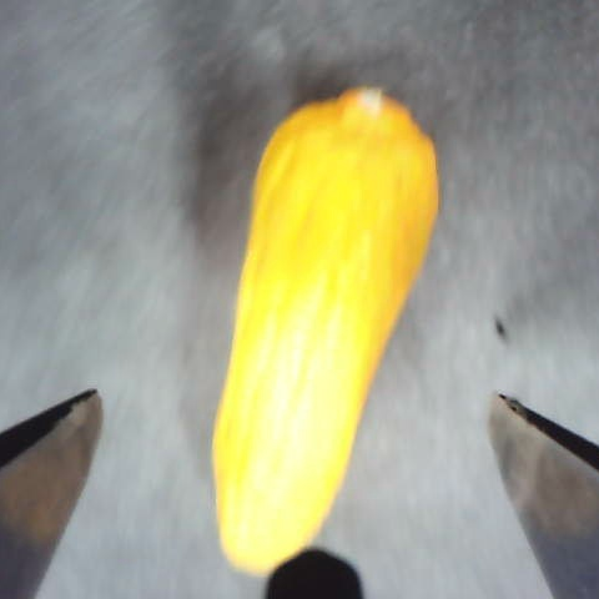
From the current fingertip position, the corn is reached by moving 0 cm to the right, 2 cm up and 0 cm back.
